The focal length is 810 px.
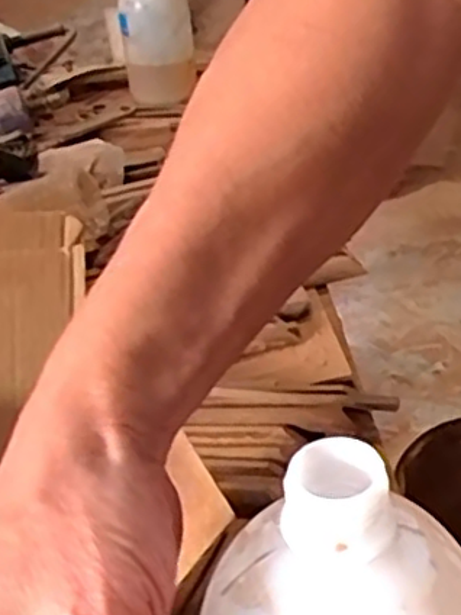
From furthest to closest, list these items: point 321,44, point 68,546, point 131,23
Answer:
point 131,23 > point 321,44 > point 68,546

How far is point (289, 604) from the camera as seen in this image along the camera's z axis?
239 millimetres

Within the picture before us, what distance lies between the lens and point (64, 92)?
3.772ft

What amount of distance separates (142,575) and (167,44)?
944mm

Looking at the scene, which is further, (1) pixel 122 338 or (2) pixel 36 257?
(2) pixel 36 257

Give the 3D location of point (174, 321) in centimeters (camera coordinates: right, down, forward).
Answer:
(-1.8, 0.4, 26.7)

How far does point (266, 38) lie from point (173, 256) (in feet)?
0.294

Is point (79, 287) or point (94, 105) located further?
point (94, 105)

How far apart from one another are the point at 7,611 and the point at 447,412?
4.817 ft

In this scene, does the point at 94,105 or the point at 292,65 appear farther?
the point at 94,105

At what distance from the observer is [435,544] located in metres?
0.254

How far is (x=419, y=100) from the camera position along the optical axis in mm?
316

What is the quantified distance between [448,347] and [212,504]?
1492 mm

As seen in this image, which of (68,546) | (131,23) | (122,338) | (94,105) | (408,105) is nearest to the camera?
(68,546)

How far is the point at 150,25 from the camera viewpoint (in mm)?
1054

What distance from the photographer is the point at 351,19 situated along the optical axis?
285 millimetres

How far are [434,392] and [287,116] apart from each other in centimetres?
142.3

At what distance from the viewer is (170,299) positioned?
26.6 centimetres

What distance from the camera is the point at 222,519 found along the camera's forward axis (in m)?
0.336

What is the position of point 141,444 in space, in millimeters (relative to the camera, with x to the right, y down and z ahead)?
(-26, 40, 252)

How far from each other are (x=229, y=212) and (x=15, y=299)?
133mm

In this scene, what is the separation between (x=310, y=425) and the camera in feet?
1.759

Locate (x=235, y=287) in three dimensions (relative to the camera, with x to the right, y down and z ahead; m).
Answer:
(0.002, -0.007, 0.280)
